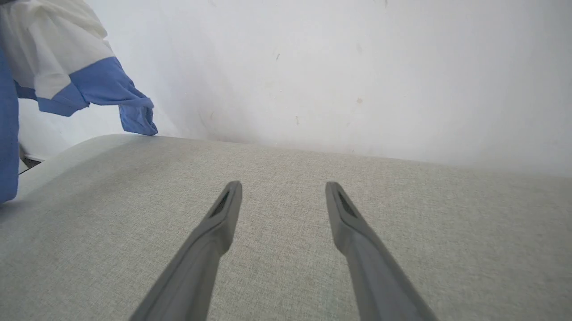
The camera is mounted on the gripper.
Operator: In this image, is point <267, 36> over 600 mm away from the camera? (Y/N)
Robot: N
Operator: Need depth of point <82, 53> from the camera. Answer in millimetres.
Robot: 311 mm
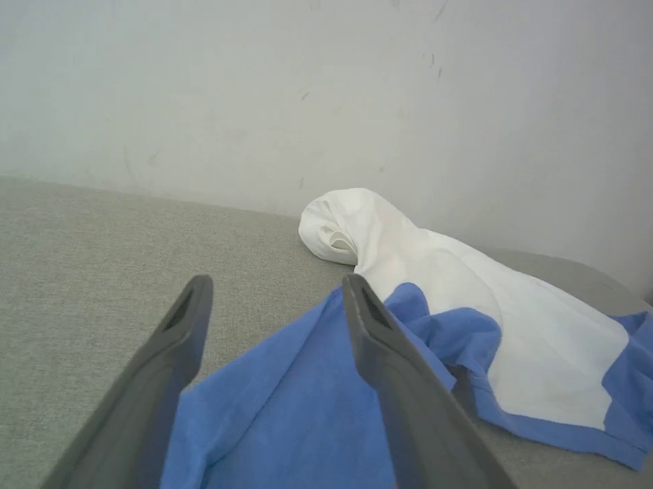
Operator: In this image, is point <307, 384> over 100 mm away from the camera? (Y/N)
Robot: Y
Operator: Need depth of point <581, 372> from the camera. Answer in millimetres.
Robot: 284 mm
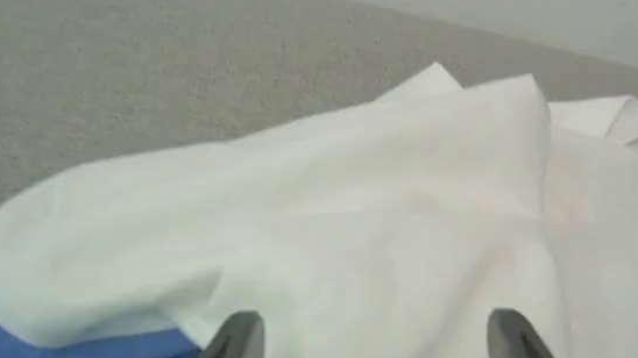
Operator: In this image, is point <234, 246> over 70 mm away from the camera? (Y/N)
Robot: Y
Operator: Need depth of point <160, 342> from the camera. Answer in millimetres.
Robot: 148 mm
